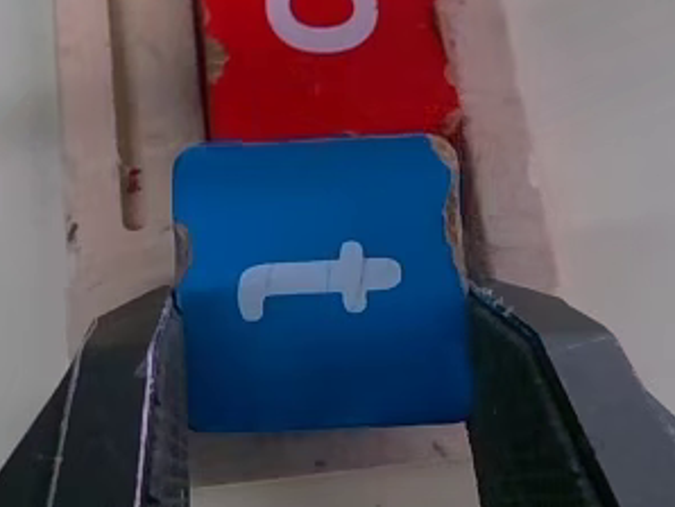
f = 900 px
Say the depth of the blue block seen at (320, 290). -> 9.3 centimetres
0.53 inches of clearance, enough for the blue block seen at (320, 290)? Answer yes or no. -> No
